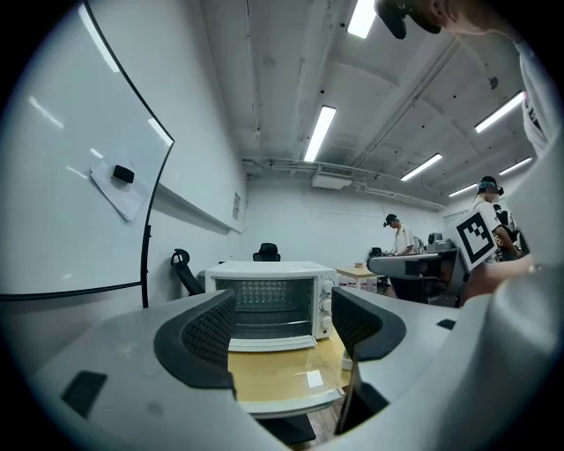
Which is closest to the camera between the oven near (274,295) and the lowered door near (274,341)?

The lowered door

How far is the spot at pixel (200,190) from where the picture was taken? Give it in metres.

1.277 metres

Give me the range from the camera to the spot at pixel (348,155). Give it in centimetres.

288.4 centimetres

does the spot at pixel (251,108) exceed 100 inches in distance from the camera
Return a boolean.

False

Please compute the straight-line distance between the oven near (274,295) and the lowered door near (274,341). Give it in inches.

9.6 inches

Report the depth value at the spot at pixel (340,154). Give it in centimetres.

288.8 centimetres

